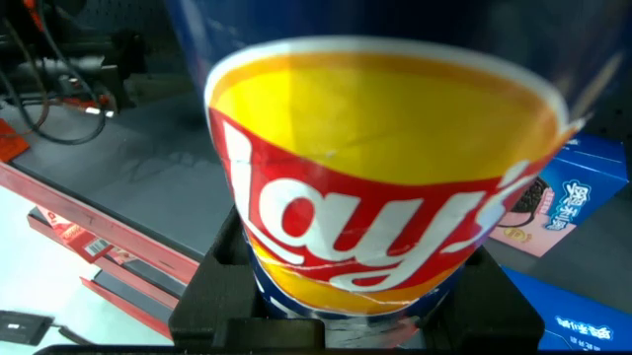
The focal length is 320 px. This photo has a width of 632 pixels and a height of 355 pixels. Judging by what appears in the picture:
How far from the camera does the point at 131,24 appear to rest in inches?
20.63

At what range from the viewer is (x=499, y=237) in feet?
1.181

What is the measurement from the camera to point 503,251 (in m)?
0.351

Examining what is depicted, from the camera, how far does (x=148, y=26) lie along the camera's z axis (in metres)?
0.511

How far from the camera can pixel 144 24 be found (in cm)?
51.2

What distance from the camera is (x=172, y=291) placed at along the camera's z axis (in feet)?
2.536

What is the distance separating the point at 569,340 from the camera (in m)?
0.182

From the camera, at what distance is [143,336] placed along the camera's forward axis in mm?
1189
